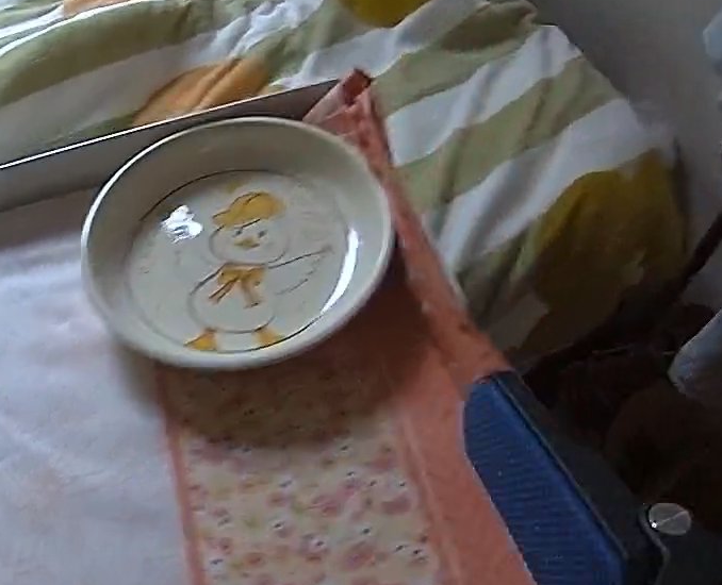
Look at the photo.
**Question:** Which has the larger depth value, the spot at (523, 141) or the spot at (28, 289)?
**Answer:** spot at (523, 141)

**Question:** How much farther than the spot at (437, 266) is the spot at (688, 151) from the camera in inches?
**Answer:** 19.2

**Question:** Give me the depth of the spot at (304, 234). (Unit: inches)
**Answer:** 15.3

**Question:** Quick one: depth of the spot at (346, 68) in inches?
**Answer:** 29.1

